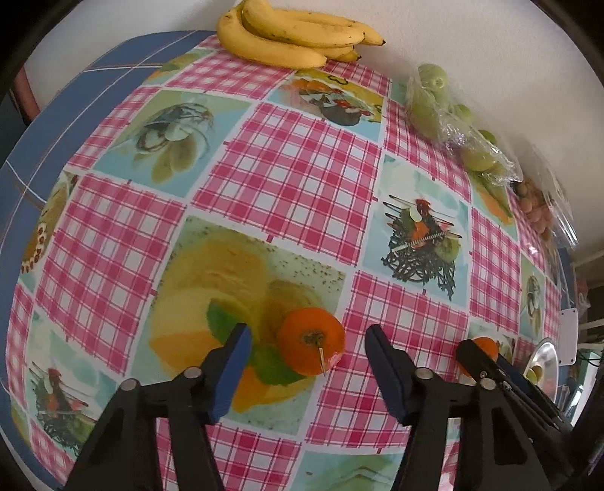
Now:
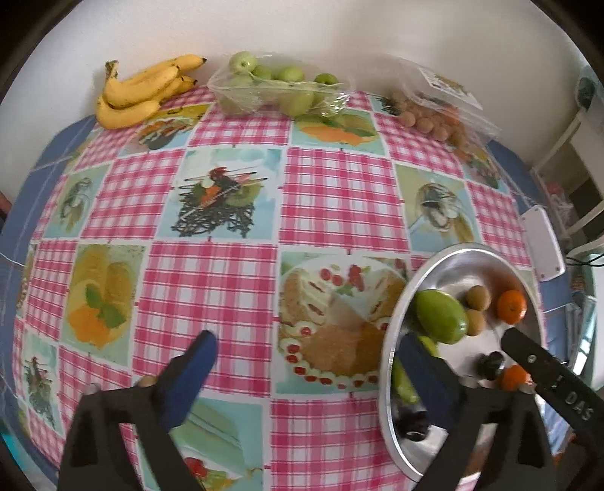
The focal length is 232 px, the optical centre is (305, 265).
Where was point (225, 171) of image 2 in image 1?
[430, 208]
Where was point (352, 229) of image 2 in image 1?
[500, 309]
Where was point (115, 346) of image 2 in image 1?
[279, 410]
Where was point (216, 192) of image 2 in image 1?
[425, 233]
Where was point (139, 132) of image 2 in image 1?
[292, 82]
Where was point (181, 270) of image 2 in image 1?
[395, 324]
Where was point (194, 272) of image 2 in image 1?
[410, 329]
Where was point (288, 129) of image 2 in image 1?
[468, 183]
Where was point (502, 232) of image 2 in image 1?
[551, 323]
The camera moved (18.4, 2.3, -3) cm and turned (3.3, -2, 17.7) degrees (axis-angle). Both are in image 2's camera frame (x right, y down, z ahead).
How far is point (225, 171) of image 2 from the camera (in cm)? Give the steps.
Same point in image 1: (430, 208)
Lens distortion: too large to triangulate
Depth by eye ≈ 21.6 cm
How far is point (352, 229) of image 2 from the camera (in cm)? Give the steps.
Same point in image 1: (500, 309)
Lens distortion: too large to triangulate
Depth by eye ≈ 20.6 cm
